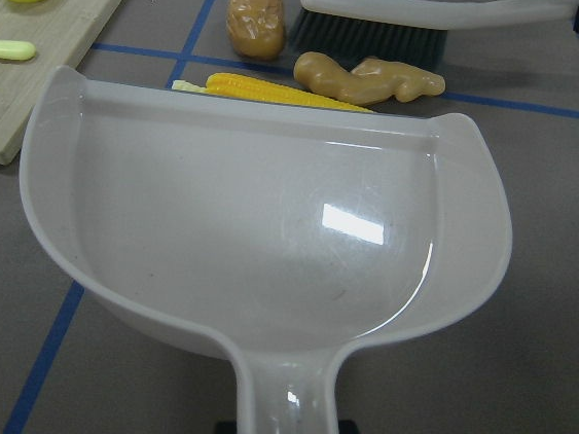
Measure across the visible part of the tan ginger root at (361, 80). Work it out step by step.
Physical size ≈ 13.4 cm
Edge pixels: (294, 74), (445, 89)
Size in the image = sqrt((445 - 294)^2 + (89 - 74)^2) = 152 px
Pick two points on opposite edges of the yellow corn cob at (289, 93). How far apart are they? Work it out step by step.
Physical size ≈ 11.8 cm
Edge pixels: (207, 81), (343, 102)
Size in the image = sqrt((343 - 207)^2 + (102 - 81)^2) = 138 px
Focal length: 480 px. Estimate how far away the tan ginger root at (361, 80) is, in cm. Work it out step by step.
Depth = focal length * physical size / size in the image = 480 * 13.4 / 152 = 42.3 cm
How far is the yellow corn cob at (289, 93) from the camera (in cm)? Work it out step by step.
Depth = focal length * physical size / size in the image = 480 * 11.8 / 138 = 41.0 cm
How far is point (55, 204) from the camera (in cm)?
21.6
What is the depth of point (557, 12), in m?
0.40
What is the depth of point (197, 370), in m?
0.28
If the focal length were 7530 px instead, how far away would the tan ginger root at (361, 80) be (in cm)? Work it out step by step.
Depth = focal length * physical size / size in the image = 7530 * 13.4 / 152 = 663.8 cm
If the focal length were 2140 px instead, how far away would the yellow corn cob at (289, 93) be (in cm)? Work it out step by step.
Depth = focal length * physical size / size in the image = 2140 * 11.8 / 138 = 183.0 cm
